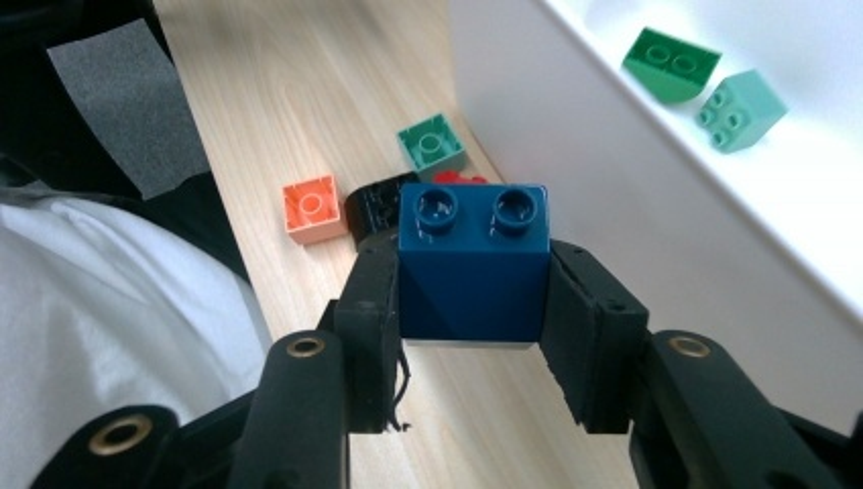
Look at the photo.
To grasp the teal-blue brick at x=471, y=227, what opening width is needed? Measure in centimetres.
3.2 cm

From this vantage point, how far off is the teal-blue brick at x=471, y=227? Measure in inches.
3.8 in

